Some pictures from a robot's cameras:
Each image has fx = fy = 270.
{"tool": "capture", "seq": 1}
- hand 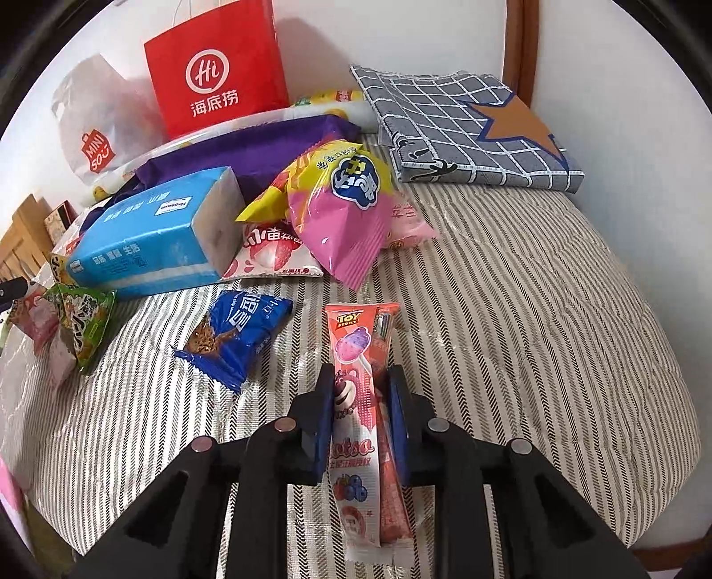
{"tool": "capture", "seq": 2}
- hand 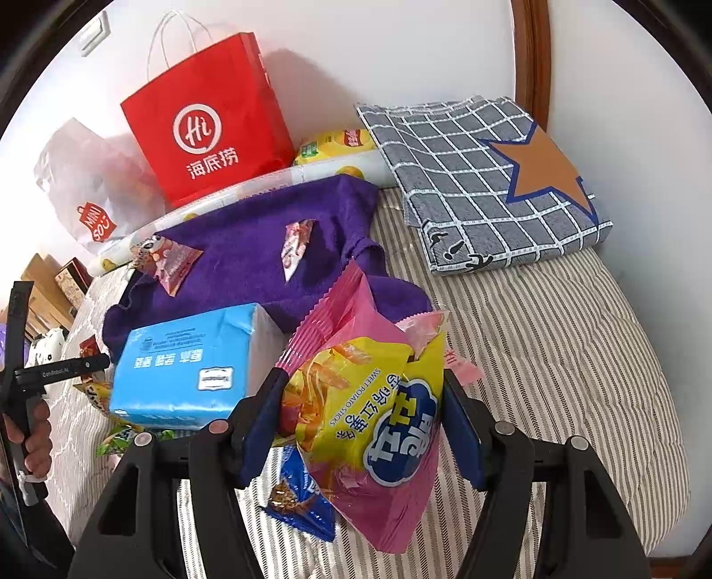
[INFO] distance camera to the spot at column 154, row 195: 37 centimeters
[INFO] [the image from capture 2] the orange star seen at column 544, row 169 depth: 27 centimeters
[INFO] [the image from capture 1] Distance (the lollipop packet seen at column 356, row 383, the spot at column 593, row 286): 21 centimeters
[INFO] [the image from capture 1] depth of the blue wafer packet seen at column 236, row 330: 13 centimeters
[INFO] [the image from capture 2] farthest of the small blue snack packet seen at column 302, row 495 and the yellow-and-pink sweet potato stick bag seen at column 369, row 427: the small blue snack packet
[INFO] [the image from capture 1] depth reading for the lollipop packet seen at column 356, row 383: 10 centimeters
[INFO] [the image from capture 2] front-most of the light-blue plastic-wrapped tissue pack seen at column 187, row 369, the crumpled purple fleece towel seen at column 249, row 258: the light-blue plastic-wrapped tissue pack
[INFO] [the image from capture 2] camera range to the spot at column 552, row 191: 25 centimeters
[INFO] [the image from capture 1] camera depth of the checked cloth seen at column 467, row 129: 28 centimeters
